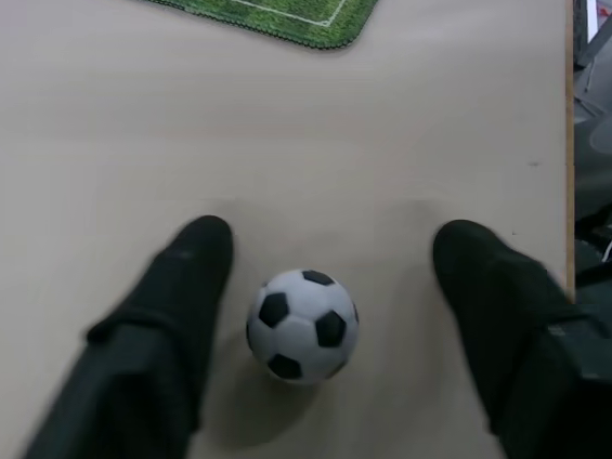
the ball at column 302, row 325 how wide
2.3 centimeters
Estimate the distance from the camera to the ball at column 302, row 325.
8.2 centimeters
